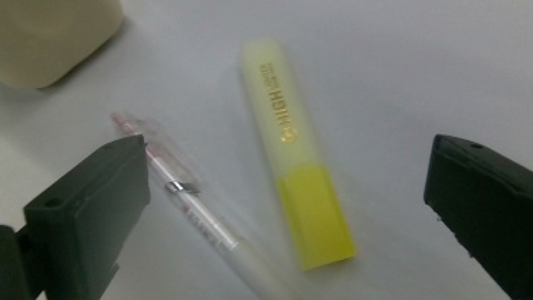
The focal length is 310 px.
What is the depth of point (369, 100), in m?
0.167
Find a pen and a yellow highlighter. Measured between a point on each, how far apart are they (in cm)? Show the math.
Pen: pixel (242, 260), depth ≈ 13.2 cm
Yellow highlighter: pixel (323, 243), depth ≈ 12.5 cm
Offset across the image ≈ 3.4 cm
Depth offset = 13.2 - 12.5 = 0.7 cm
Total distance = sqrt(offset across the image^2 + depth offset^2) = sqrt(3.4^2 + 0.7^2) = 3.5 cm
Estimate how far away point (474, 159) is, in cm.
7.5
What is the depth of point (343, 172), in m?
0.151
